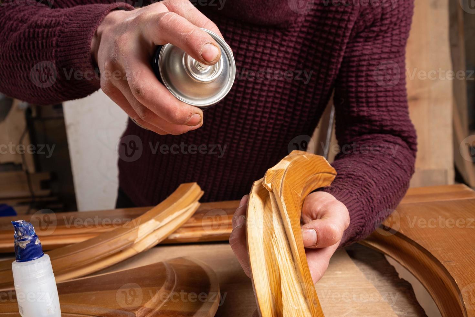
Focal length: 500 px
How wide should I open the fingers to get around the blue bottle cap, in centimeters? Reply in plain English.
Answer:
The physical width of the blue bottle cap comes out to 2.0 cm.
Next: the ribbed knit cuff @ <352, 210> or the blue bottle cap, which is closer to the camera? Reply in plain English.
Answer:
The ribbed knit cuff @ <352, 210> and the blue bottle cap differ in depth, and the closer of them is the blue bottle cap.
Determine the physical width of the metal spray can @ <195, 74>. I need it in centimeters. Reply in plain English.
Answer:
From the image, the width of the metal spray can @ <195, 74> is estimated at 6.4 cm.
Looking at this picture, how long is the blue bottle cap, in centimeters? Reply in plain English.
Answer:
In real life, the blue bottle cap is about 3.3 cm long.
